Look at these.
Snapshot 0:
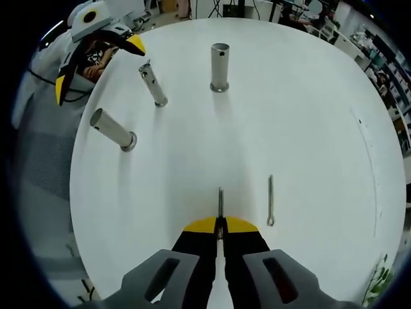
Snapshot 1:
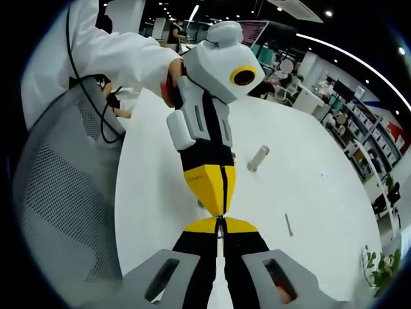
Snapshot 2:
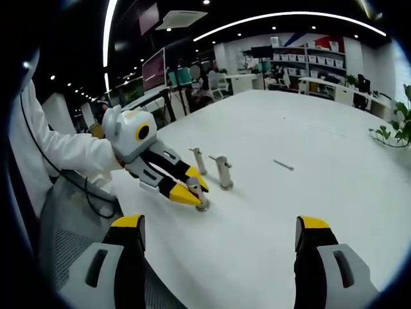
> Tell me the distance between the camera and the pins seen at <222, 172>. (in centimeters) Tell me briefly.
Approximately 23.2 cm.
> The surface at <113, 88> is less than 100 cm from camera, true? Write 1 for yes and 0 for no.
0
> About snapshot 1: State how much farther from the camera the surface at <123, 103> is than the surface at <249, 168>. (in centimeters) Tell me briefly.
40.7 cm more distance.
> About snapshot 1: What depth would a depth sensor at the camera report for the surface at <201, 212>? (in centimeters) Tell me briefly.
I'd estimate 21.3 cm.
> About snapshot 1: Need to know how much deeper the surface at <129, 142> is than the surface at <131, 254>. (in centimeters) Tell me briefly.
That's about 12.7 cm.
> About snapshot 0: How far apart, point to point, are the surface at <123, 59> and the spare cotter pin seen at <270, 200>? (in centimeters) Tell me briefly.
Close to 42.2 cm.
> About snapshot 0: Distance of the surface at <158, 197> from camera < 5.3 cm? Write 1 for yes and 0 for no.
0
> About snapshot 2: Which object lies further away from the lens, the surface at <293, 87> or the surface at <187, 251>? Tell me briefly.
the surface at <293, 87>
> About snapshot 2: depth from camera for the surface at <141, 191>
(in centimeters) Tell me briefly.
Looks like 29.3 cm.
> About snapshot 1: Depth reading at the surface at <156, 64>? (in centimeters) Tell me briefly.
About 13.6 cm from the camera.
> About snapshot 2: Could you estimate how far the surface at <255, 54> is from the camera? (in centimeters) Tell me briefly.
The surface at <255, 54> sits about 291.9 cm away.
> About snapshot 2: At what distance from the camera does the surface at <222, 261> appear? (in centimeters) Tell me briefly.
I'd say 14.8 cm.
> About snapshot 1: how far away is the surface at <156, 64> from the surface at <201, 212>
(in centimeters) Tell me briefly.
approx 22.8 cm
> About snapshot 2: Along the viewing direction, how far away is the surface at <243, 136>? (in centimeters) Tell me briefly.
It's 40.5 cm away.
